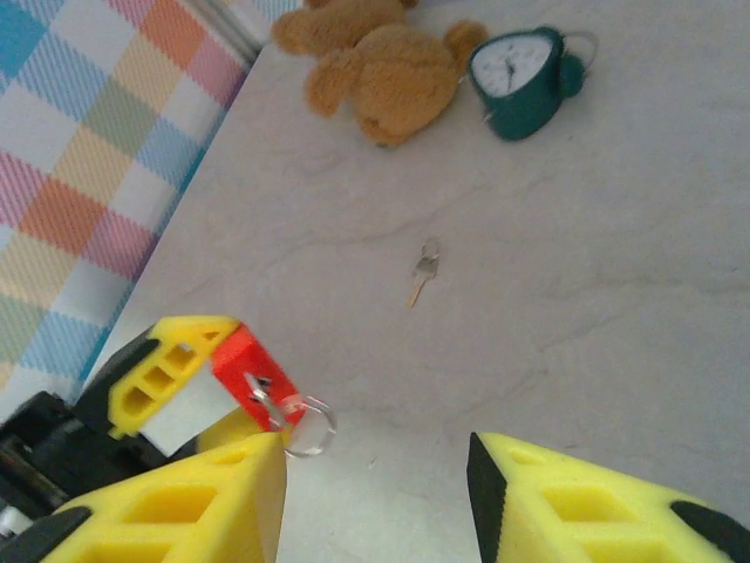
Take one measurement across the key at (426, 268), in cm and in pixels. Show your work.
Real span ≈ 6.6 cm
Edge pixels: (414, 304), (436, 240)
Span in pixels = √((436 − 414)² + (304 − 240)²) = 68 px
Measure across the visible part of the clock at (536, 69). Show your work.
Real span ≈ 8.2 cm
Edge pixels: (523, 30), (553, 114)
Span in pixels = √((553 − 523)² + (114 − 30)²) = 89 px
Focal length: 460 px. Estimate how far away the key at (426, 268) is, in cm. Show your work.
Depth = focal length × real span ÷ span in pixels = 460 × 6.6 ÷ 68 = 44.6 cm
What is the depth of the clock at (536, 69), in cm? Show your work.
Depth = focal length × real span ÷ span in pixels = 460 × 8.2 ÷ 89 = 42.4 cm
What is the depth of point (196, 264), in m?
0.65
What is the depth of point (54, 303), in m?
0.68
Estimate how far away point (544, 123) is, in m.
0.43
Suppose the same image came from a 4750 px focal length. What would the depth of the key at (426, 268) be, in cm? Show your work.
Depth = focal length × real span ÷ span in pixels = 4750 × 6.6 ÷ 68 = 461.0 cm
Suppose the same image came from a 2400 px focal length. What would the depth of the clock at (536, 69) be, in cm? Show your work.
Depth = focal length × real span ÷ span in pixels = 2400 × 8.2 ÷ 89 = 221.1 cm
